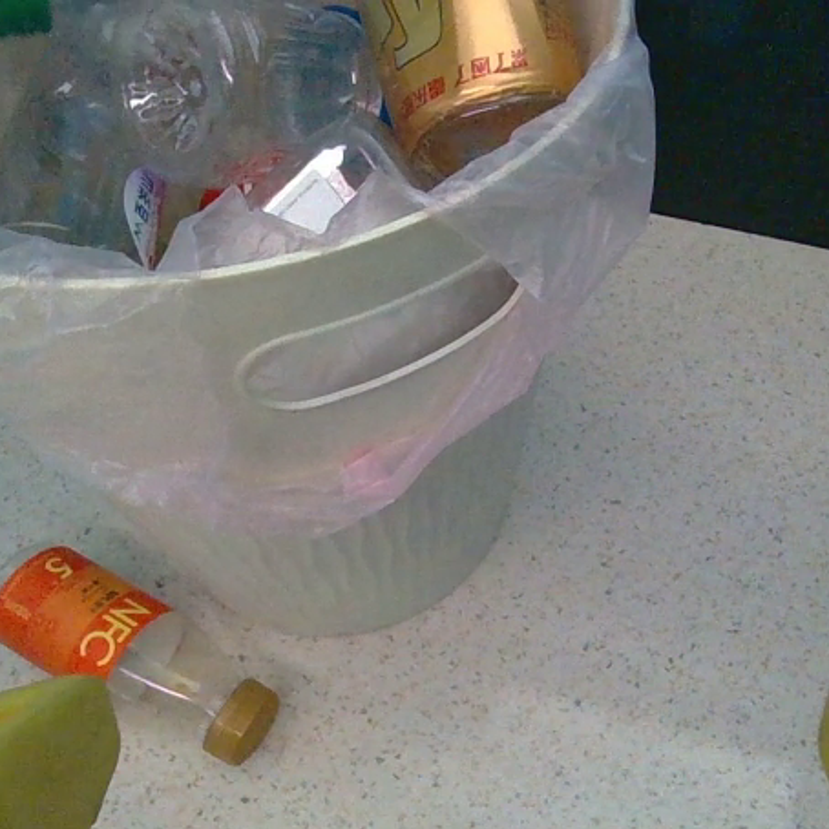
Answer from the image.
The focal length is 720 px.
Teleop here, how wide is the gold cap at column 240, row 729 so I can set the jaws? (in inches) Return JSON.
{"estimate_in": 1.6}
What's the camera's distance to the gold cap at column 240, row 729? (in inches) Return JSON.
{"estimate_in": 13.5}
